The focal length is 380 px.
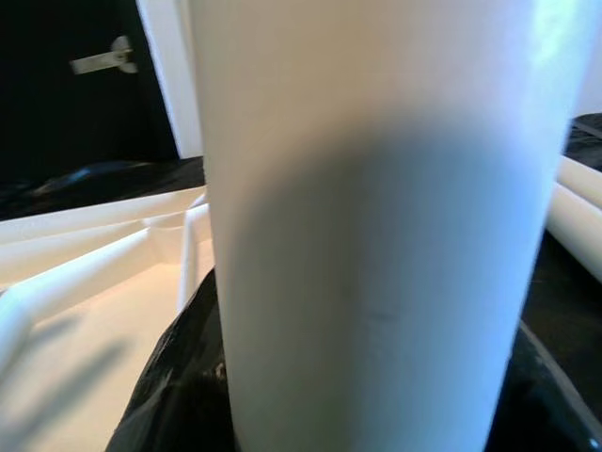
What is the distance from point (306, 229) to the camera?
0.171ft

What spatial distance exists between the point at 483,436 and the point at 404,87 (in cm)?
5.6

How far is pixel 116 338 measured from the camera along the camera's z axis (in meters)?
0.256

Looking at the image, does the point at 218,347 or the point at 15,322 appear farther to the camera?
the point at 15,322

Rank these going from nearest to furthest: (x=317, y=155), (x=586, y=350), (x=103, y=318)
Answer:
(x=317, y=155) → (x=586, y=350) → (x=103, y=318)

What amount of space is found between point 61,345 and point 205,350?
9.89 inches

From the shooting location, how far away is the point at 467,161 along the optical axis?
0.048 meters

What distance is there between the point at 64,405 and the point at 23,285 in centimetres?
11.1

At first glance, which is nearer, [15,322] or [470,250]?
[470,250]

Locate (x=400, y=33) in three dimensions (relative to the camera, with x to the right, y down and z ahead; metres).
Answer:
(0.011, -0.021, 0.043)

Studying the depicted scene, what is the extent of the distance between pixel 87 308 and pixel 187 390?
26.9 centimetres

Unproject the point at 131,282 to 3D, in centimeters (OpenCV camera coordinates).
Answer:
(-13.6, 4.8, 30.4)

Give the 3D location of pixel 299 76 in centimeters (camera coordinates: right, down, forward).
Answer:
(0.0, -1.8, 4.6)

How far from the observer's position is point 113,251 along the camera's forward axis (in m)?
0.304

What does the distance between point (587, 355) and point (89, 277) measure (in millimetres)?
332

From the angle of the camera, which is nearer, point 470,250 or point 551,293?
point 470,250

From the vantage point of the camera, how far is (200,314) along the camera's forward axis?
2.59 inches

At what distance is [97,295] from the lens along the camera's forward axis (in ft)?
0.967

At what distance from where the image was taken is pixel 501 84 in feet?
0.150

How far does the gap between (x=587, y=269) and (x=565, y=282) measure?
0.021m

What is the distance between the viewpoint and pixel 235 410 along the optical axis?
6.1 centimetres

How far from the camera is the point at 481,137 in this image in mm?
48

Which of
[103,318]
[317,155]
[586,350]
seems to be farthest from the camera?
[103,318]
